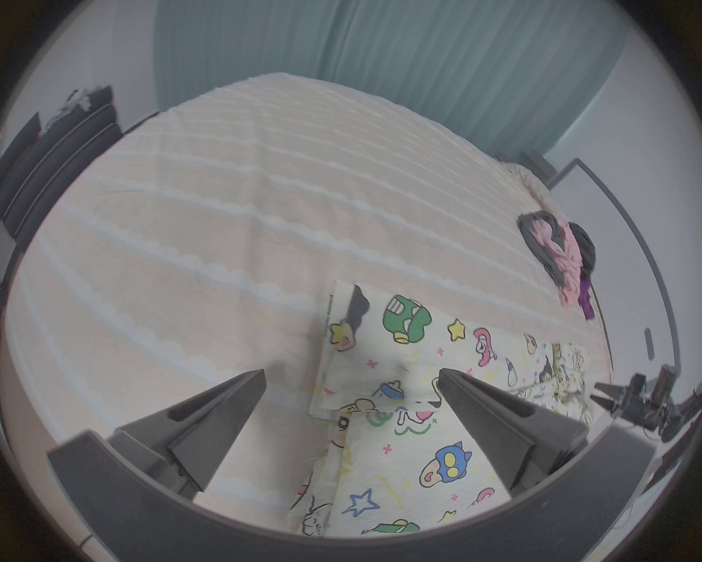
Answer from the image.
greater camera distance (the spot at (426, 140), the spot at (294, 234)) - The spot at (426, 140)
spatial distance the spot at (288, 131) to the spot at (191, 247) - 30.0cm
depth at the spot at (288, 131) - 30.0cm
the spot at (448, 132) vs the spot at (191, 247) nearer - The spot at (191, 247)
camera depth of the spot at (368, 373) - 13.6cm
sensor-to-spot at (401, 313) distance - 16.8cm
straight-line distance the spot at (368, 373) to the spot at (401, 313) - 6.2cm
